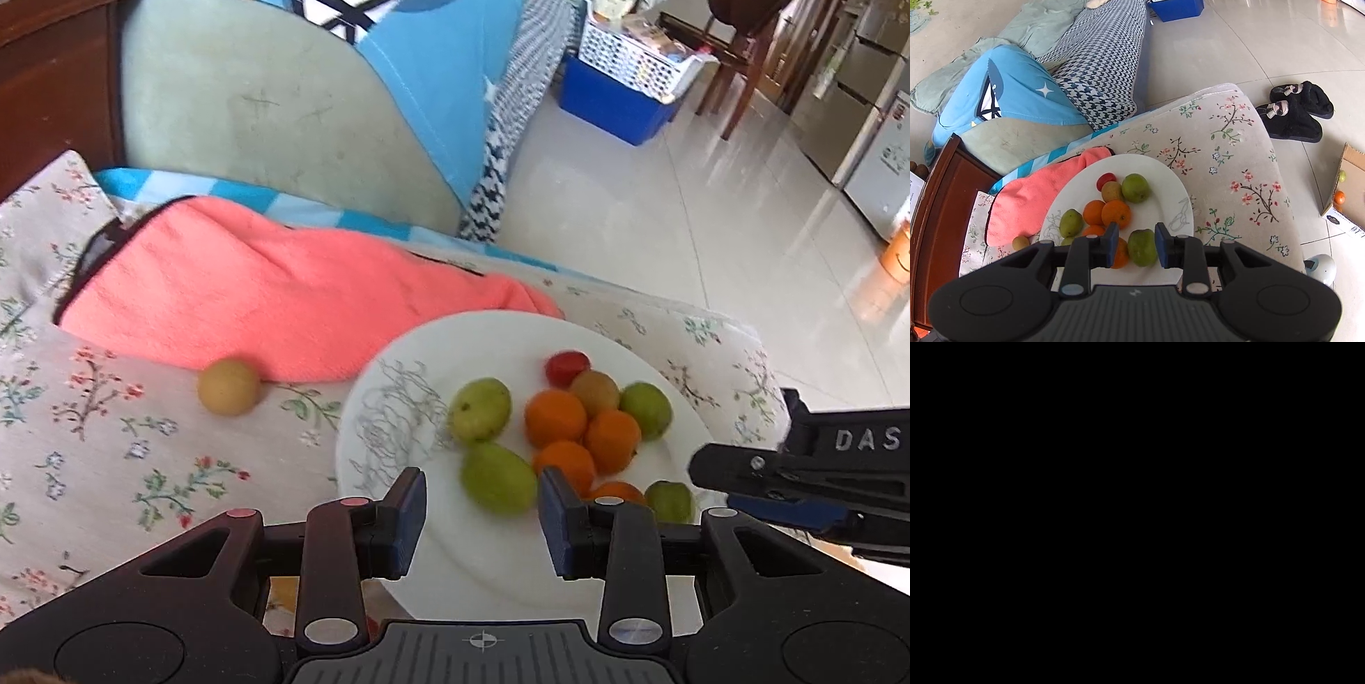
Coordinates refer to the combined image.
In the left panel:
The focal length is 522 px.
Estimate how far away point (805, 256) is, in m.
1.45
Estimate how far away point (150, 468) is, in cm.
19.4
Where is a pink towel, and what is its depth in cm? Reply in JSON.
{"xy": [276, 291], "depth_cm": 25.7}
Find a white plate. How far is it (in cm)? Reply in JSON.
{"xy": [408, 361], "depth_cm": 26.1}
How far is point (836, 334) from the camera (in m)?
1.17
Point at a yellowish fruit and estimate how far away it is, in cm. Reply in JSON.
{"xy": [228, 387], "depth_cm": 21.8}
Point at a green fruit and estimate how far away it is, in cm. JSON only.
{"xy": [499, 477], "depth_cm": 21.0}
